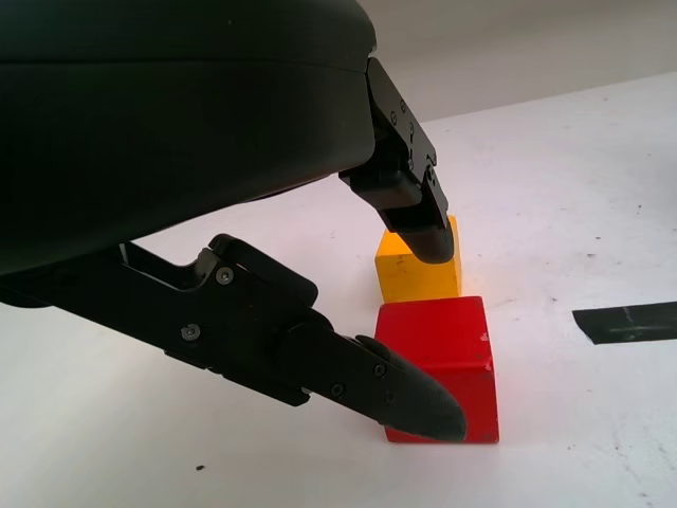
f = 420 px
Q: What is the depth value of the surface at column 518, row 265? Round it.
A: About 28 cm
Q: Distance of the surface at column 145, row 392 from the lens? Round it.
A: About 26 cm
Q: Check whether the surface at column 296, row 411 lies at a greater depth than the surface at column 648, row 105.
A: Nope
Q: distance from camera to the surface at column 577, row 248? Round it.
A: About 28 cm
